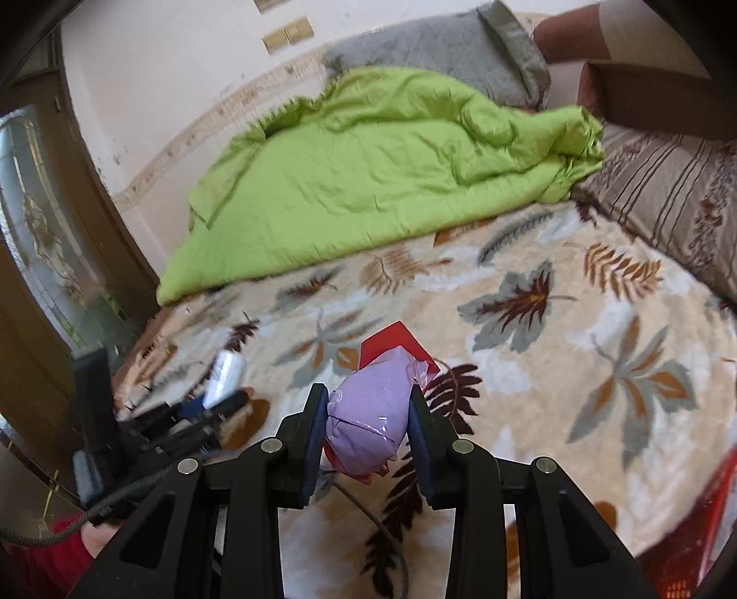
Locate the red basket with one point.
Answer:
[691,529]

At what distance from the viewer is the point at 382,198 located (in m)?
0.561

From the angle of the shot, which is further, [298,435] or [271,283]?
[271,283]

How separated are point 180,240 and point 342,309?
3.554ft

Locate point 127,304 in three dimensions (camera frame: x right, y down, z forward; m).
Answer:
(-1.046, -0.064, 0.932)

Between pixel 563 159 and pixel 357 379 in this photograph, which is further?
pixel 563 159

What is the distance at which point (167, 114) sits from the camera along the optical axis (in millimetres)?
697

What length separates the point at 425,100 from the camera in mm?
529

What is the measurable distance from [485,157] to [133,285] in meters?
1.397

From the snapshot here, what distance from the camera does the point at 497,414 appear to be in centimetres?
21.6

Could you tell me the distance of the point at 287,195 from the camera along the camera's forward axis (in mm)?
620

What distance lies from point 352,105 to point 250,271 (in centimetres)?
53.1

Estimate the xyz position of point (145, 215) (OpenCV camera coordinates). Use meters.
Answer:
(-1.030, -0.488, 0.975)

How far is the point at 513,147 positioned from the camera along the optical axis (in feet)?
1.418

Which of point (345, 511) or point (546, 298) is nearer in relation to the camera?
point (345, 511)

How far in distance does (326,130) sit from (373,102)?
172mm

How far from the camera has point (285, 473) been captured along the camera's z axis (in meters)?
0.071

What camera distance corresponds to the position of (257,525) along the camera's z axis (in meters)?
0.047

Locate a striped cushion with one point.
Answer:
[667, 194]
